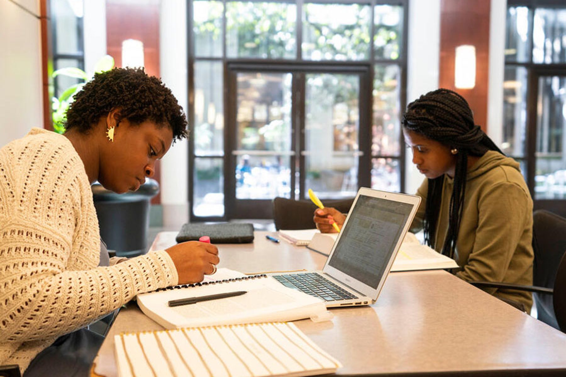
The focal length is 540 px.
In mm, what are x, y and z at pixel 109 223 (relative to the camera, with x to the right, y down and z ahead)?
(-1341, 274, 4180)

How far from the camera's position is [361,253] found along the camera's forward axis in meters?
1.39

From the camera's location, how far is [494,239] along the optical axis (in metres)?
1.83

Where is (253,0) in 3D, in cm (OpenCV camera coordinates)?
(-37, -238, 684)

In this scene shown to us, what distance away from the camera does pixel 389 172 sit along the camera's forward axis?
7172 millimetres

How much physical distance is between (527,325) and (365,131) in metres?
6.07

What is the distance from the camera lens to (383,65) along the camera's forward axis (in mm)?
7023

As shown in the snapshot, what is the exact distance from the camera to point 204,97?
22.3 feet

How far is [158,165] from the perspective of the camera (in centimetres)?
643

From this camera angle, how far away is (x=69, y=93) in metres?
5.23

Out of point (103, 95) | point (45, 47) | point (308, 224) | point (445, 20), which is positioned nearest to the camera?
point (103, 95)

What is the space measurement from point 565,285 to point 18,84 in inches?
146

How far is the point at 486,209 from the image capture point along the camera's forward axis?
188 centimetres

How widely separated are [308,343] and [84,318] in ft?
1.50

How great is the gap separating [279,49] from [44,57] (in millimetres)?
3272

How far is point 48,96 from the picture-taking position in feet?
14.3

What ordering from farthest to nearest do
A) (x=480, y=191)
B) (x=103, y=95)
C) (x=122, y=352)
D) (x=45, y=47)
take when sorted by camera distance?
(x=45, y=47)
(x=480, y=191)
(x=103, y=95)
(x=122, y=352)

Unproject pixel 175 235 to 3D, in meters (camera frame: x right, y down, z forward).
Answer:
(-0.45, 0.20, 2.29)

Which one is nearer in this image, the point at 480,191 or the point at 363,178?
the point at 480,191

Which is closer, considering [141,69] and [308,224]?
[141,69]

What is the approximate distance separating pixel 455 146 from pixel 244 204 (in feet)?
16.8

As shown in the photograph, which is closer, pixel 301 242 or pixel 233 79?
pixel 301 242

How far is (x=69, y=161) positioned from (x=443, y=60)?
6.21 metres
